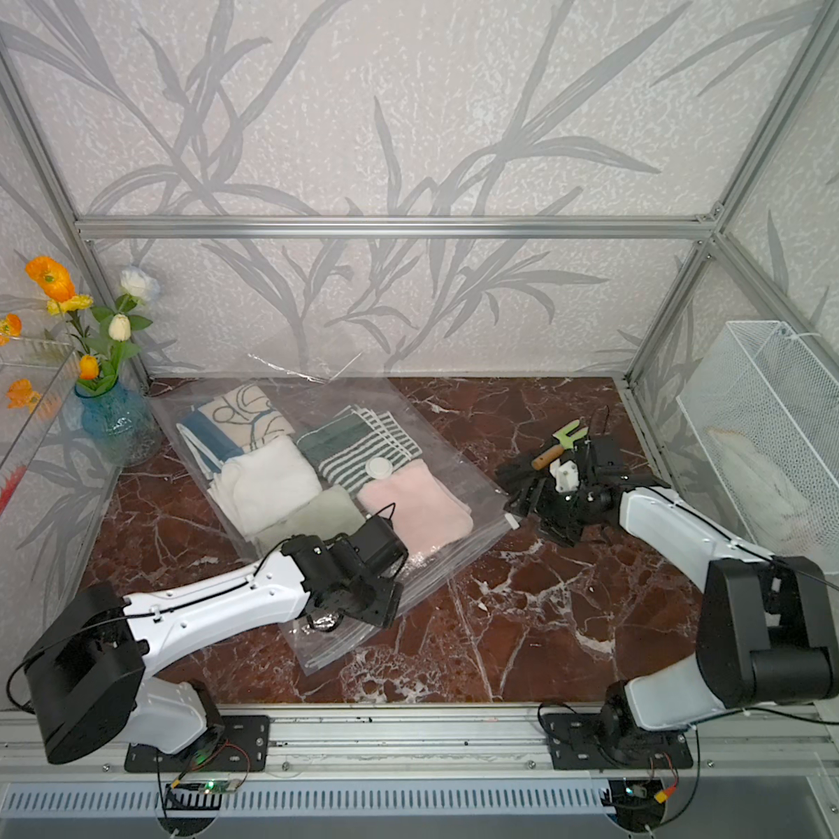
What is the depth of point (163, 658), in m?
0.45
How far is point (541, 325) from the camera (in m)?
1.18
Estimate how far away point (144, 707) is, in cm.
51.1
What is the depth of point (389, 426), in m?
1.12
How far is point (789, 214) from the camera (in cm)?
83.1
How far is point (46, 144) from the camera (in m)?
0.85
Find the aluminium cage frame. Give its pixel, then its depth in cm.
(704, 224), 95.2 cm
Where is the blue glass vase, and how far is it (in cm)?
(119, 426), 99.1 cm
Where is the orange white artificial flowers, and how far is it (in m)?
(113, 327), 0.902 m
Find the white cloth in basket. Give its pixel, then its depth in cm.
(778, 512), 74.6 cm
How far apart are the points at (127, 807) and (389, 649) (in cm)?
41.9
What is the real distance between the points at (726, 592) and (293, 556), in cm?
41.6
